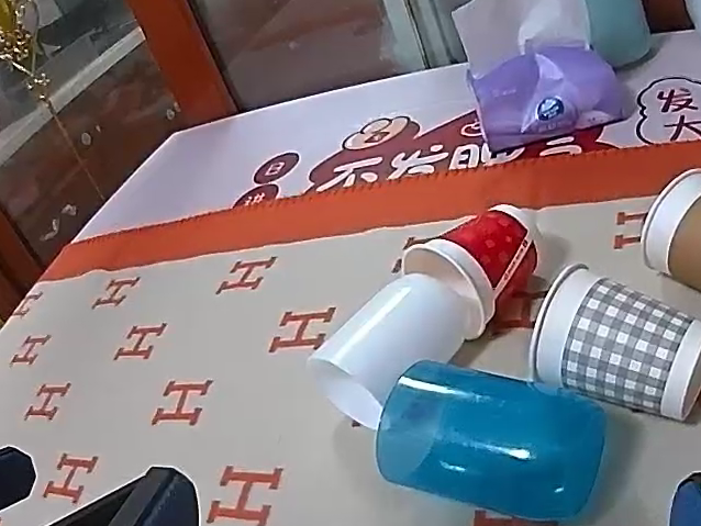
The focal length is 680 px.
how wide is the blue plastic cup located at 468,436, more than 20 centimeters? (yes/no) no
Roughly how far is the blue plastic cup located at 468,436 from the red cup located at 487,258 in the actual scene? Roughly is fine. about 14 centimeters
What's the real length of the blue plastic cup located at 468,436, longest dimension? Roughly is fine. about 11 centimeters
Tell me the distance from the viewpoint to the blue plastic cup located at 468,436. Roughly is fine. about 33 centimeters
